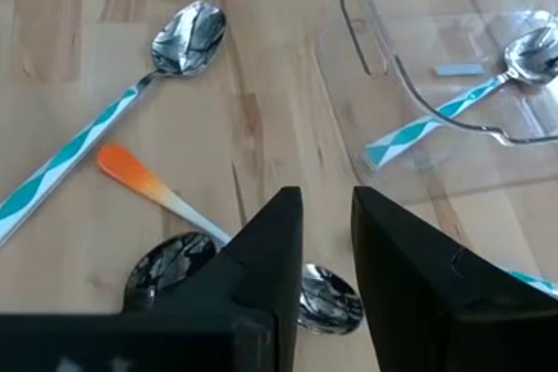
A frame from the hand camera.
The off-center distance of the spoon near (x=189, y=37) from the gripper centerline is 0.075 m to the left.
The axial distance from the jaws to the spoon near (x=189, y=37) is 0.223 m.
